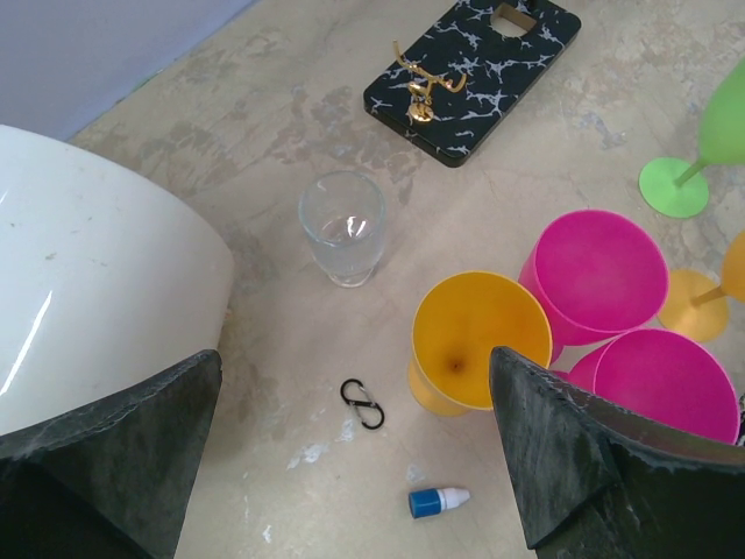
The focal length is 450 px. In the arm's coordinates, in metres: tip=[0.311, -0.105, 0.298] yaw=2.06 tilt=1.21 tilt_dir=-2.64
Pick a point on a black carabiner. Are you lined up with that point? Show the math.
Black carabiner: at (368, 402)
Spot straight below the gripper: (376, 425)
Gap right in the image ≈ -0.008 m
Gap up in the image ≈ 0.020 m
Image right, in the arm's axes = (cos(yaw), sin(yaw)) = (cos(2.06), sin(2.06)) = (-0.470, 0.883)
Image up, in the arm's axes = (-sin(yaw), cos(yaw)) = (-0.883, -0.470)
Move = gap right · image right + gap up · image up = -0.008 · (-0.470, 0.883) + 0.020 · (-0.883, -0.470) = (-0.014, -0.016) m
Target = tip + move = (0.311, -0.105) + (-0.014, -0.016) = (0.297, -0.121) m
Distance to move = √((-0.014)² + (-0.016)²) = 0.021 m
Lined up (within 0.02 m)? 0.021 ≥ 0.02, so no
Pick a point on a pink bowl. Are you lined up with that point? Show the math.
Pink bowl: at (594, 270)
Spot straight below the gripper: (376, 425)
Gap right in the image ≈ 0.165 m
Gap up in the image ≈ 0.100 m
Image right, in the arm's axes = (cos(yaw), sin(yaw)) = (cos(2.06), sin(2.06)) = (-0.470, 0.883)
Image up, in the arm's axes = (-sin(yaw), cos(yaw)) = (-0.883, -0.470)
Move = gap right · image right + gap up · image up = 0.165 · (-0.470, 0.883) + 0.100 · (-0.883, -0.470) = (-0.166, 0.099) m
Target = tip + move = (0.311, -0.105) + (-0.166, 0.099) = (0.145, -0.006) m
Distance to move = √((-0.166)² + 0.099²) = 0.193 m
Lined up (within 0.02 m)? 0.193 ≥ 0.02, so no
